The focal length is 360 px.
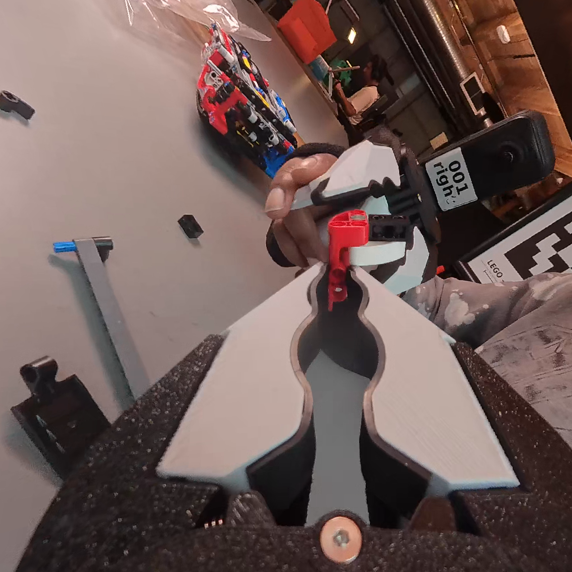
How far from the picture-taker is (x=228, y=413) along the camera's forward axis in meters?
0.08

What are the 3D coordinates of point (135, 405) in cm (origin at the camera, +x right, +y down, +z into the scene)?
(-3.1, 2.6, 8.1)

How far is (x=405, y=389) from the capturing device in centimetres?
7.7

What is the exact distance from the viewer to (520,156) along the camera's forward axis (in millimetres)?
217

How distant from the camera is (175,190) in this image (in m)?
0.31

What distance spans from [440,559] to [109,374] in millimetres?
164

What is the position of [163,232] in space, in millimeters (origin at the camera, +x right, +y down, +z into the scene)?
(-80, -35, 270)

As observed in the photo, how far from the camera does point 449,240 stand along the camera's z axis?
117.9 centimetres

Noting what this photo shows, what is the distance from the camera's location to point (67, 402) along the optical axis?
150mm

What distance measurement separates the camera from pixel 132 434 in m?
0.07

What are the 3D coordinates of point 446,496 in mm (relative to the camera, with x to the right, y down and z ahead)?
(28, 36, 57)

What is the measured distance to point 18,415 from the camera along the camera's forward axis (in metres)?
0.14

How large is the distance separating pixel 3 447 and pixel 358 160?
17.5 centimetres

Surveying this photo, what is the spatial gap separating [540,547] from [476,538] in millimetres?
11

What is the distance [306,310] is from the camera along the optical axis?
0.349ft
